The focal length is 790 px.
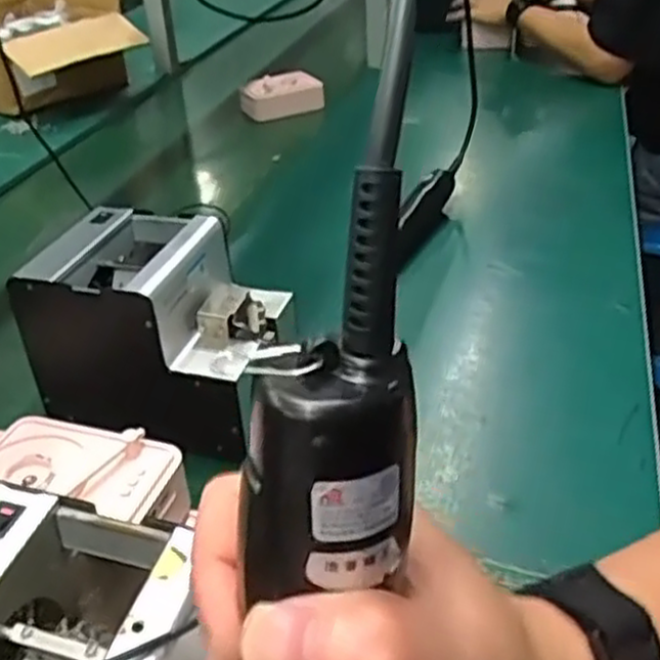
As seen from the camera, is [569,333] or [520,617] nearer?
[520,617]

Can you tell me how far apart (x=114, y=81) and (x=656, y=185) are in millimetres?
1012

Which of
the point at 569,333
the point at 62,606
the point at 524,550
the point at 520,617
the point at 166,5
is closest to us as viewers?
the point at 520,617

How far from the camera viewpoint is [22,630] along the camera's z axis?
13.15 inches

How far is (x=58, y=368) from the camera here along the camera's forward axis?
604mm

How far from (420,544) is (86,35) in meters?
1.340

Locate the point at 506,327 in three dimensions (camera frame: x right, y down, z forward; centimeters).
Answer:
(16.5, -0.3, 75.8)

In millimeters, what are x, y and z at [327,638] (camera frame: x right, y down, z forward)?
(-1, 68, 179)

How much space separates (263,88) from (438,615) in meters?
1.209

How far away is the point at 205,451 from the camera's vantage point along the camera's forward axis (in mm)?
609

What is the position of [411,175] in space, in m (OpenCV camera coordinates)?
(0.138, -0.261, 1.334)

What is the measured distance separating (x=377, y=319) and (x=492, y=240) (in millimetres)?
749

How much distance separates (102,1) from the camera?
1458mm

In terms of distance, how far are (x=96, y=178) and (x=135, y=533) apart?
110.8 cm

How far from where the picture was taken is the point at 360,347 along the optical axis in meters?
0.176

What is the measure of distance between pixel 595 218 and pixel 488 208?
0.122 m

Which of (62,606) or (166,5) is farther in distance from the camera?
(166,5)

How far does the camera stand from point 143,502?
0.463m

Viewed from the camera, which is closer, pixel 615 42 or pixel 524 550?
pixel 524 550

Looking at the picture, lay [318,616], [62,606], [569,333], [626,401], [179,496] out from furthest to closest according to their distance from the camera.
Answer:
[569,333]
[626,401]
[179,496]
[62,606]
[318,616]

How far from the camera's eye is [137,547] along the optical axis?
37.3 centimetres

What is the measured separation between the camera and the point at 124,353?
1.901 ft

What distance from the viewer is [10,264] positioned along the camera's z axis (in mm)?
944
